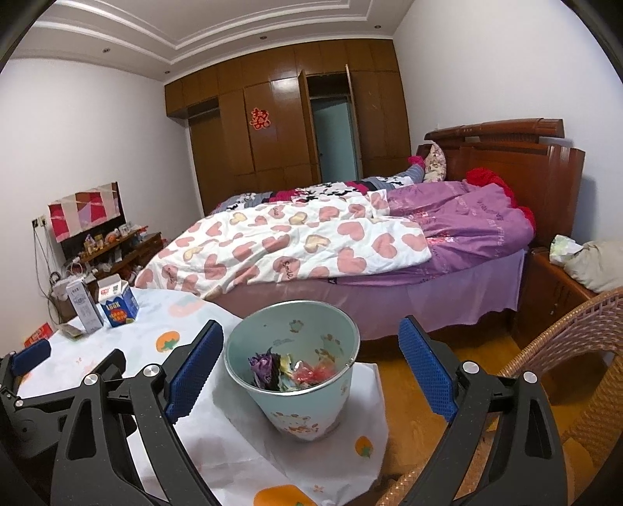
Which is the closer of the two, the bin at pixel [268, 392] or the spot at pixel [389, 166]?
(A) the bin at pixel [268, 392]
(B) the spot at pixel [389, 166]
(A)
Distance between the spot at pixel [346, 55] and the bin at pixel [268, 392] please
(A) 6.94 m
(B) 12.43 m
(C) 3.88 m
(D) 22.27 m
(C)
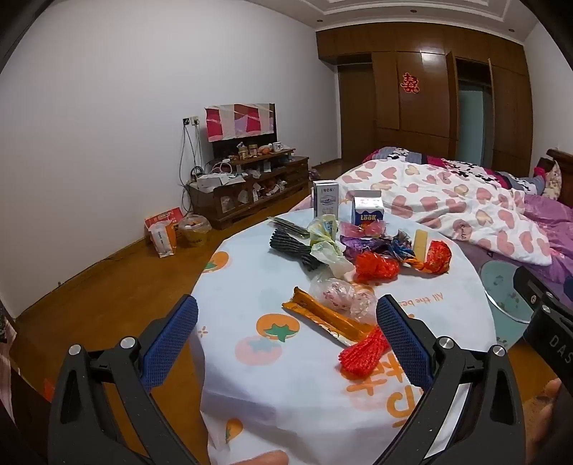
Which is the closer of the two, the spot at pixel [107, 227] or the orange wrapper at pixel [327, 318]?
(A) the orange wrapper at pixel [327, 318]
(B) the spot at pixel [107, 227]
(A)
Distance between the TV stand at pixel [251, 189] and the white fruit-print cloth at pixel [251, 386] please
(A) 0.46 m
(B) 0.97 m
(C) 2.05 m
(C)
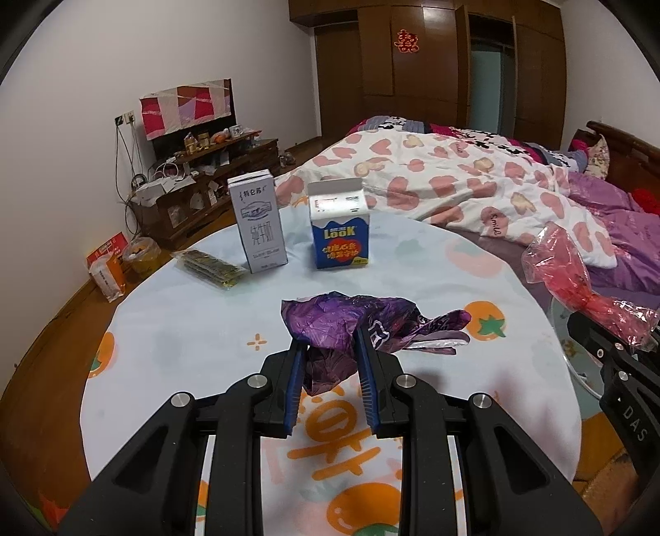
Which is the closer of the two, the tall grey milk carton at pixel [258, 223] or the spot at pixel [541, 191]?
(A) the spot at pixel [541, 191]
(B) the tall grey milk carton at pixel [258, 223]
(B)
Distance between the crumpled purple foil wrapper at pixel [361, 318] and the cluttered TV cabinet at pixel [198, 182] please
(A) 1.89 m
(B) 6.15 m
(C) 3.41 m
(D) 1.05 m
(A)
